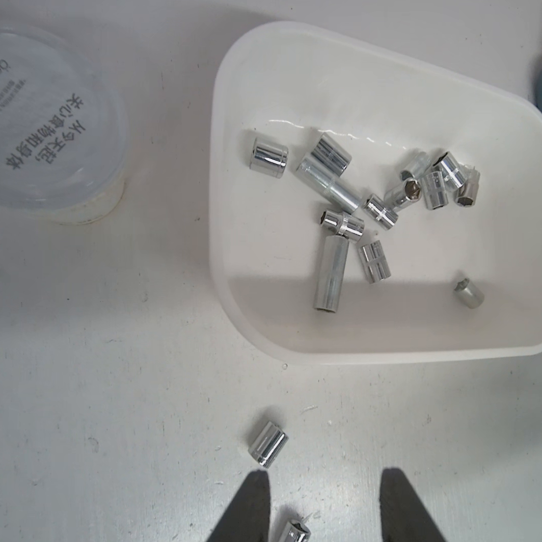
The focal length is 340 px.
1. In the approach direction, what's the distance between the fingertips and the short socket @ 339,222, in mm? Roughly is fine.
178
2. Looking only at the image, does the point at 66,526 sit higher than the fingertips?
no
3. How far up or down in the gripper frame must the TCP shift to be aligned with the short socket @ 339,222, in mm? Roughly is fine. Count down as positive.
-9
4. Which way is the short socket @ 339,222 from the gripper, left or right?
right
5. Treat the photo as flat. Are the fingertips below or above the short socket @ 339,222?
below
